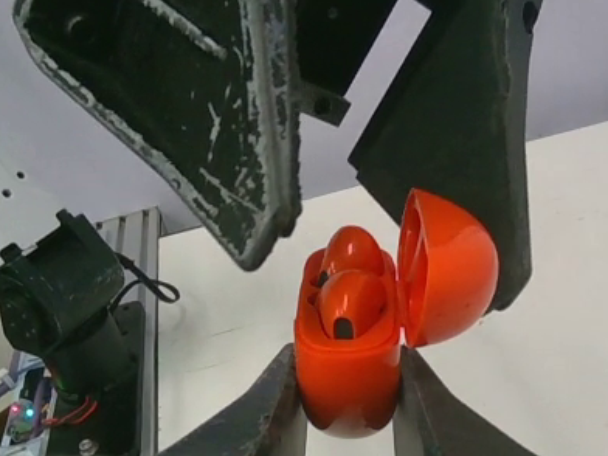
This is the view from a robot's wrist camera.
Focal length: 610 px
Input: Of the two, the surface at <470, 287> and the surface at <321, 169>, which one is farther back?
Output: the surface at <321, 169>
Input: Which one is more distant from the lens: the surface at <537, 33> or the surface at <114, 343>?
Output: the surface at <537, 33>
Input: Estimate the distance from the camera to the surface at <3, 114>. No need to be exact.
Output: around 28 inches
